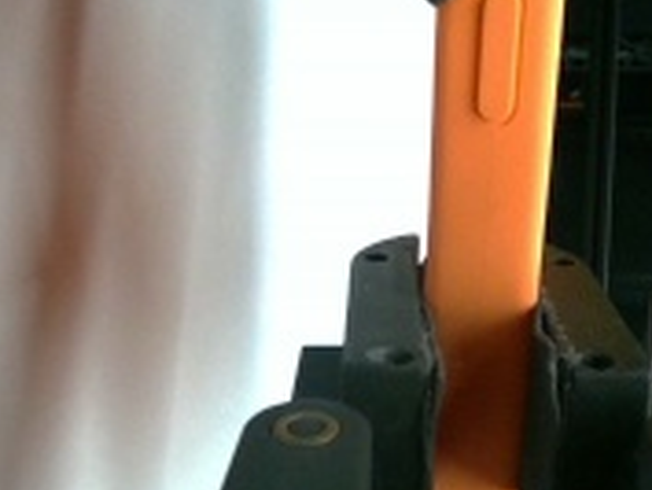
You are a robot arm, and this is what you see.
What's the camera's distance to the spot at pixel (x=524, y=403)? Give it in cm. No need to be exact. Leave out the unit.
9

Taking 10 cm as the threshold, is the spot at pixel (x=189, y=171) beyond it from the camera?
Yes.

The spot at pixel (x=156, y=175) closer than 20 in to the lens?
Yes.

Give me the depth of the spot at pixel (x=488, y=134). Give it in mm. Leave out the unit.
83

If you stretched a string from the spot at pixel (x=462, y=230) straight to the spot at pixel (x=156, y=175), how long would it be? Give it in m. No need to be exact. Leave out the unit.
0.09

